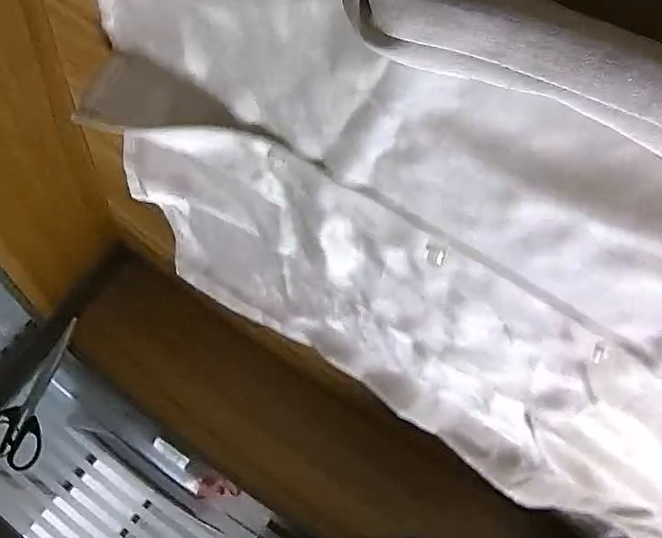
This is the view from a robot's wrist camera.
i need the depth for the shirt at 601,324 312 mm.
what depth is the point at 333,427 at 718 mm.
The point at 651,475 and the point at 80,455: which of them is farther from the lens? The point at 80,455.
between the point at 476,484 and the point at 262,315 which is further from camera The point at 476,484.
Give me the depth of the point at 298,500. 688 mm.
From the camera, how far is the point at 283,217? 424 mm.
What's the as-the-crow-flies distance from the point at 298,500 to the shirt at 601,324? 460 mm.
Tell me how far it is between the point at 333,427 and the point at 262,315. 196 mm.
